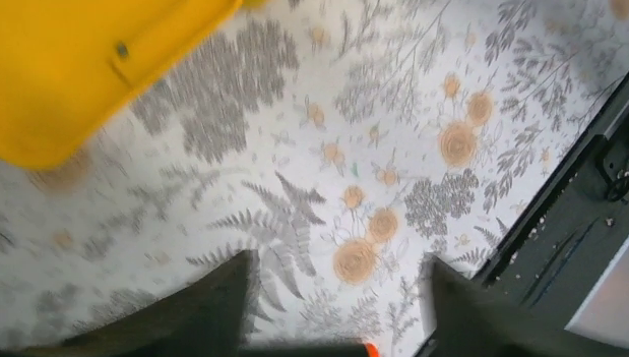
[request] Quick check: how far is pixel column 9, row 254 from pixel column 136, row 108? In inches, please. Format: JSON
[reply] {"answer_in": 5.1}
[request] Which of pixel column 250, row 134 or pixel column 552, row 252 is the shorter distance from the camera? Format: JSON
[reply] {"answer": "pixel column 250, row 134"}
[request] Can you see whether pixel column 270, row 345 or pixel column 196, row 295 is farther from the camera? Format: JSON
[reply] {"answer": "pixel column 270, row 345"}
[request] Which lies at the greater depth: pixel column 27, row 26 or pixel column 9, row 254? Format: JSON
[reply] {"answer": "pixel column 9, row 254"}
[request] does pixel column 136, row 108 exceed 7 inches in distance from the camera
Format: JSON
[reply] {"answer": true}
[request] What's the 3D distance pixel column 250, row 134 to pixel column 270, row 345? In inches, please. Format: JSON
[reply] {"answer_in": 6.9}
